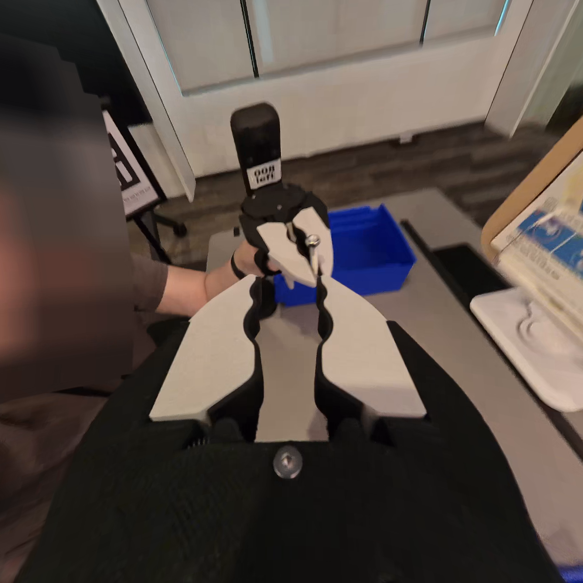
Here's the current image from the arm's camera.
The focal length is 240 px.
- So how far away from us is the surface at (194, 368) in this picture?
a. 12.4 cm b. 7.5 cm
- b
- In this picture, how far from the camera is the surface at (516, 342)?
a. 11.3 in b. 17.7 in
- b
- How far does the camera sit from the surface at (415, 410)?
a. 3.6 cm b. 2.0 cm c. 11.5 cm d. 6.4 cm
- d
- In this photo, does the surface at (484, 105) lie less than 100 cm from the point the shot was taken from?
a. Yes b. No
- b
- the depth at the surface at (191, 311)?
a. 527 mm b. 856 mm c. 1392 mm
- a
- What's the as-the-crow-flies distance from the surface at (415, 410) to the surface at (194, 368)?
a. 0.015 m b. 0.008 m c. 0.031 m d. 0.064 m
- d
